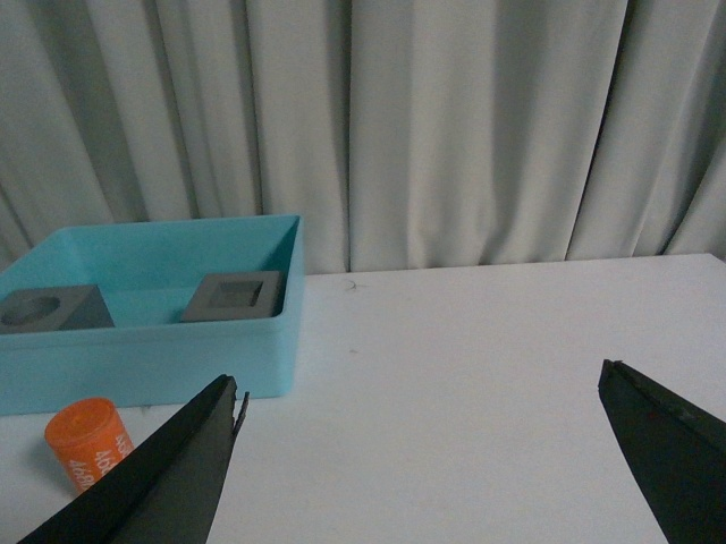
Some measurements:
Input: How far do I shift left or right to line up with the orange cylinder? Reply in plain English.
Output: Probably 0.203 m to the left.
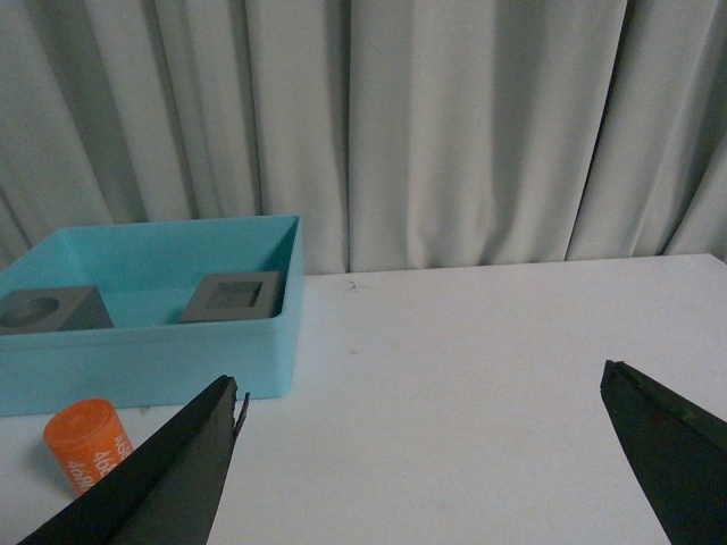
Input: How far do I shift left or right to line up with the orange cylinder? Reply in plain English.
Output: Probably 0.203 m to the left.
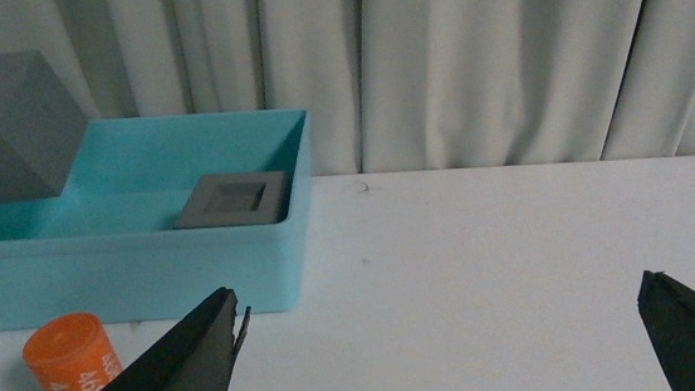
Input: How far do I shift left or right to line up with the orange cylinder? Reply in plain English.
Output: Probably 0.205 m to the left.
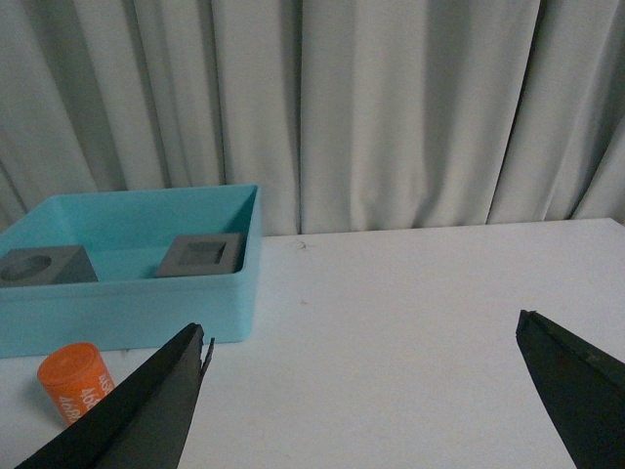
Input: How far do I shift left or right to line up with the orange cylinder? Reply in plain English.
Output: Probably 0.203 m to the left.
